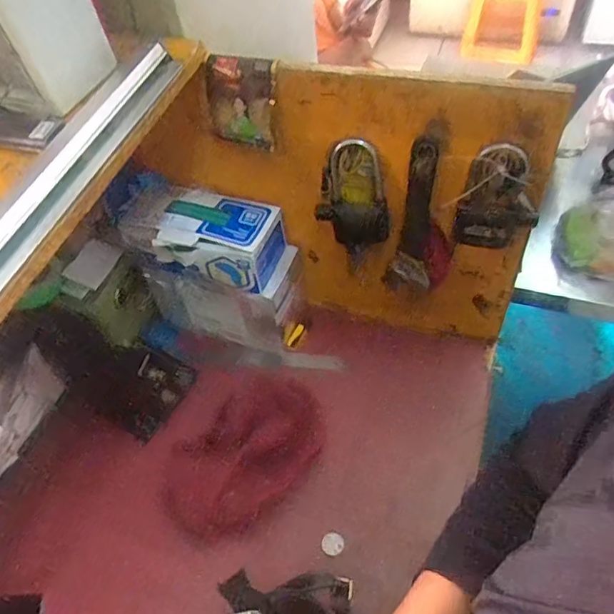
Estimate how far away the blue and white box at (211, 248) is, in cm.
77.3
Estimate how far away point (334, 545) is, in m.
0.71
